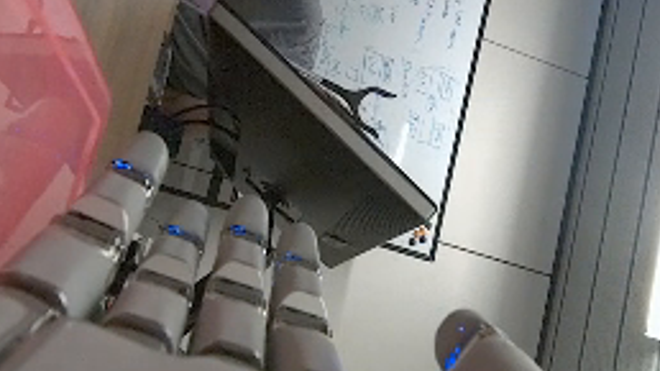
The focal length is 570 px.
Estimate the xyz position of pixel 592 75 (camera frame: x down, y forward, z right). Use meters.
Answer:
(-0.459, 2.596, 1.202)

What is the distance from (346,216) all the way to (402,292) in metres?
1.540

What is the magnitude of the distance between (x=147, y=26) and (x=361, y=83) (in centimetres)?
174.6

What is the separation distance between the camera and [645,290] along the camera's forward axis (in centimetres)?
194.4

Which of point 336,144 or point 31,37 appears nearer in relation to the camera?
point 31,37

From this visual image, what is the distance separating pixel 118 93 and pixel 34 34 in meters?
0.329

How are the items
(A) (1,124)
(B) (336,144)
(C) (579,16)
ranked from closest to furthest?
(A) (1,124)
(B) (336,144)
(C) (579,16)

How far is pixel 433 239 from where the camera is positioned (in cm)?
215.0

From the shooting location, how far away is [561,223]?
2505mm

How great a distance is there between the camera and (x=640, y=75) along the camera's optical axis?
7.489 ft

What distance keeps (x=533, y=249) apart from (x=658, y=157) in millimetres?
624

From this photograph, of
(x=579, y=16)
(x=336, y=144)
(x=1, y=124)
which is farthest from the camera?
(x=579, y=16)

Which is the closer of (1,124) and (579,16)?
(1,124)

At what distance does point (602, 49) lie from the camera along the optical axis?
2.585 metres

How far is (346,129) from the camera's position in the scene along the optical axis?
72.3 centimetres

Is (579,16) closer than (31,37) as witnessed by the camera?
No

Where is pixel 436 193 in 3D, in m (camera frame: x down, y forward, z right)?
(0.032, 2.187, 0.415)

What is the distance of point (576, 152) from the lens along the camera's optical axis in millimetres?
2549

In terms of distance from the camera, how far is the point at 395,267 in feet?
7.700

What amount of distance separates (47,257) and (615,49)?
2.772 m

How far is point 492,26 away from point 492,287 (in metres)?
1.067

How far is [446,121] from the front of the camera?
2224mm

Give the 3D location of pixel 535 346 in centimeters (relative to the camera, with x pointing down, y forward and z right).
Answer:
(65.7, 243.0, 90.8)
